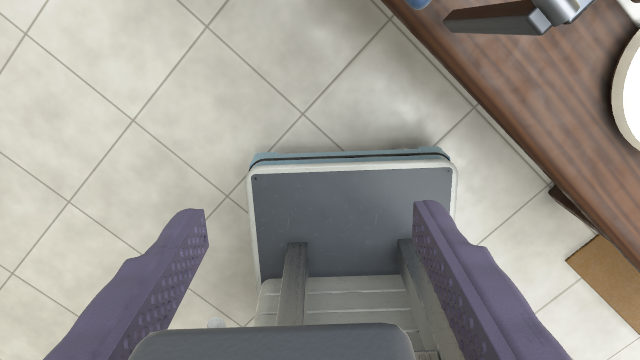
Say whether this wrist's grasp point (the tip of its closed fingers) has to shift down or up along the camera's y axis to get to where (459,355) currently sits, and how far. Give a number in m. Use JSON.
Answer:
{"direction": "down", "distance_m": 0.289}

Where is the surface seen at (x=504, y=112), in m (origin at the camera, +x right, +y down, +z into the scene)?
(0.222, -0.081, 0.510)

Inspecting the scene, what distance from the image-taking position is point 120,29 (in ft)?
3.873

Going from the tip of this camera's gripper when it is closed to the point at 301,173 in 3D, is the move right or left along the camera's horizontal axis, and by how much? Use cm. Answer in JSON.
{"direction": "left", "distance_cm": 4.3}

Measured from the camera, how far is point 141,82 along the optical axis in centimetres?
122.9

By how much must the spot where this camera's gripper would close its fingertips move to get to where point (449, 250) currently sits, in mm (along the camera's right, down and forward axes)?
(43, 4, -41)

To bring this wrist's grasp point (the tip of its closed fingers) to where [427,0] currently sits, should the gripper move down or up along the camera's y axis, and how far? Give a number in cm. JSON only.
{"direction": "up", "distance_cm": 12.0}

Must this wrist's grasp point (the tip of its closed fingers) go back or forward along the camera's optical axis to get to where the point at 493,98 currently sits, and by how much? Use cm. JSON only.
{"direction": "forward", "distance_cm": 33.6}

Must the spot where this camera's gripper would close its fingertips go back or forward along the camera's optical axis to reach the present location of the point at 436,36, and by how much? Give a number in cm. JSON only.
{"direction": "forward", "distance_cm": 31.2}

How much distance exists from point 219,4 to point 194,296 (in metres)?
0.955

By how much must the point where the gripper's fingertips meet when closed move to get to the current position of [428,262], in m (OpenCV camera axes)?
(0.040, 0.010, -0.028)

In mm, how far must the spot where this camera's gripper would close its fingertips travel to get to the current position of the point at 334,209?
960

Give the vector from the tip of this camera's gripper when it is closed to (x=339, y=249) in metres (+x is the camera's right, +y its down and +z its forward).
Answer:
(0.058, 0.174, 0.997)

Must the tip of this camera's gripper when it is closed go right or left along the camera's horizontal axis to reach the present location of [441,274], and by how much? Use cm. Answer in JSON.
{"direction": "right", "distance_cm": 4.1}

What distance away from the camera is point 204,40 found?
46.87 inches

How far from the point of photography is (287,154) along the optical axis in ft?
4.017

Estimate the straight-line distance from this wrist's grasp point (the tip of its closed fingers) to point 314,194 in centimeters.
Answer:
94.2

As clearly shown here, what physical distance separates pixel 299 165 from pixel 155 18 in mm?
579

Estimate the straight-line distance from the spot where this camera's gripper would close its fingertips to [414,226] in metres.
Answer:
0.041

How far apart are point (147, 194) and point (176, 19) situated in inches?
21.34
